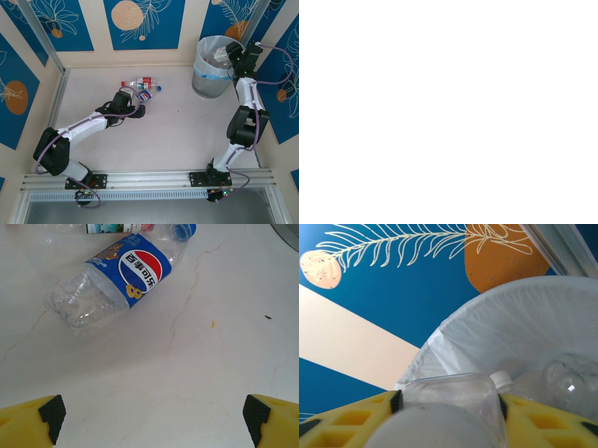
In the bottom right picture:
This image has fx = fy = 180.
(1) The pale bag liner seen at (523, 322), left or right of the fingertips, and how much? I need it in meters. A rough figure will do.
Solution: 0.08m right
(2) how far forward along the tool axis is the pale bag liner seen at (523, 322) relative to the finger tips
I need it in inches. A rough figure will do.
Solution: 4in
